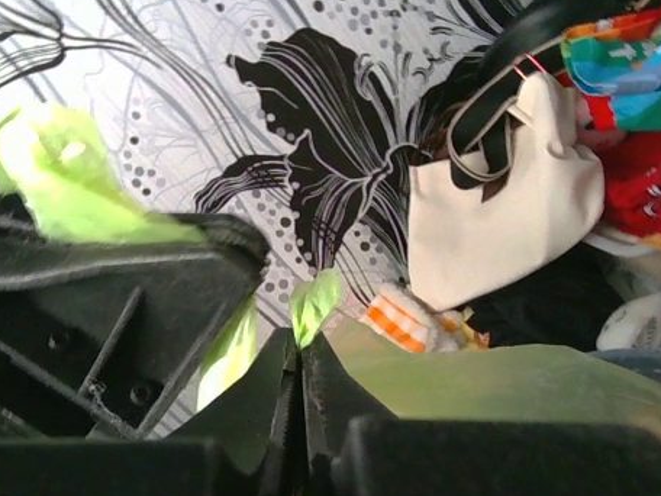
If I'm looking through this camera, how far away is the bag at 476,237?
715 millimetres.
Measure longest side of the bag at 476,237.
Roughly 290 millimetres.
